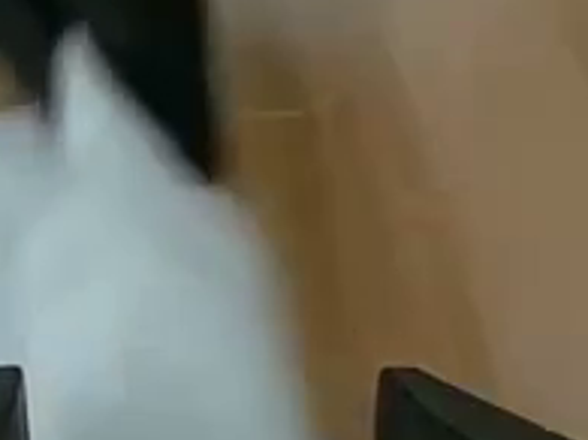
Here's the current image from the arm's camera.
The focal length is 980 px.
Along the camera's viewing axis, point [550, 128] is 14.3 centimeters out.
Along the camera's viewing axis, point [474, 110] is 14.9 centimeters out.
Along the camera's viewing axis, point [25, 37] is 16.0 centimeters out.
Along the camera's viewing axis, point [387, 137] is 15.2 centimeters out.
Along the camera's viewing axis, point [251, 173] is 15.9 centimeters out.
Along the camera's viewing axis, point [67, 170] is 16.0 centimeters out.
